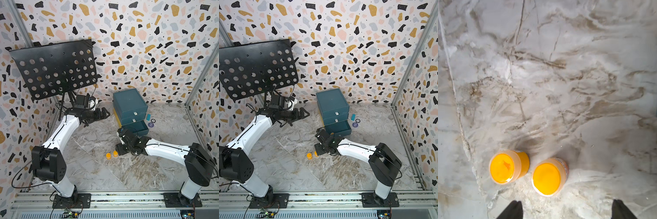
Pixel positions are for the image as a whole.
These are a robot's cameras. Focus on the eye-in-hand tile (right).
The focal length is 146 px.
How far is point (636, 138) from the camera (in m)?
0.16
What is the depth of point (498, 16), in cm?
21.8
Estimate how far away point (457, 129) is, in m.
0.21
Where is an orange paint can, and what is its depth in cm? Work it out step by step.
Pixel: (546, 177)
Edge pixels: (535, 167), (563, 184)
Size in the image = √((563 − 535)² + (184 − 167)²) = 33 px
Actual size ≈ 3.3 cm
Depth = focal length × actual size / size in the image = 146 × 3.3 / 33 = 14.6 cm
